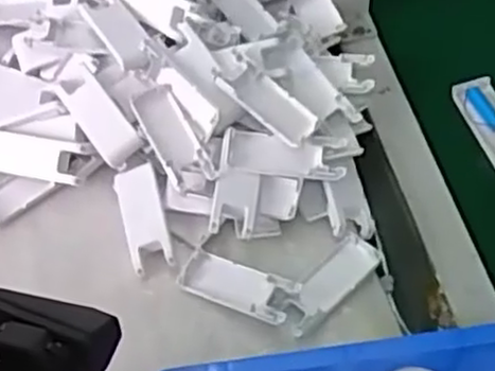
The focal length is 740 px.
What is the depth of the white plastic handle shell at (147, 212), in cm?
65.8
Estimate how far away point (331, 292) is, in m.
0.62
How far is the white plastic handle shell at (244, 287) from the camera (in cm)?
62.5
